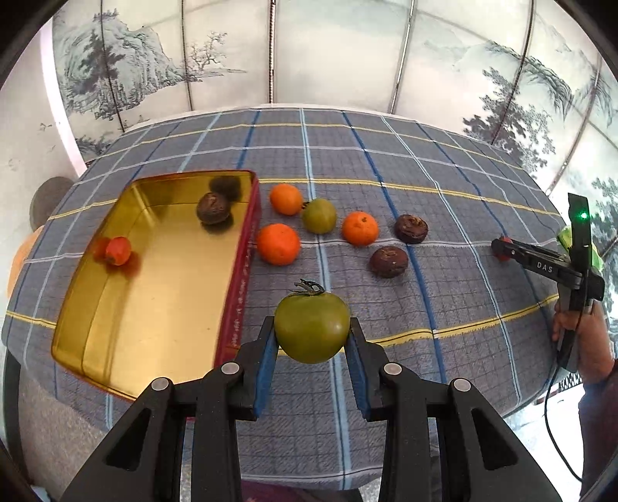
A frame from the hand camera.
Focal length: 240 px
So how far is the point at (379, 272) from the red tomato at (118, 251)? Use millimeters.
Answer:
271 mm
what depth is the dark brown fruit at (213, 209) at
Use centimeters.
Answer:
23.6 cm
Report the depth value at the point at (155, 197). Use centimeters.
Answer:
25.4 cm
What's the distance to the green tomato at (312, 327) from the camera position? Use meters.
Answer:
0.097 m
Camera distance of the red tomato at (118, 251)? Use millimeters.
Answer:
193 mm
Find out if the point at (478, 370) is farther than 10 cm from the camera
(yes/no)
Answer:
yes
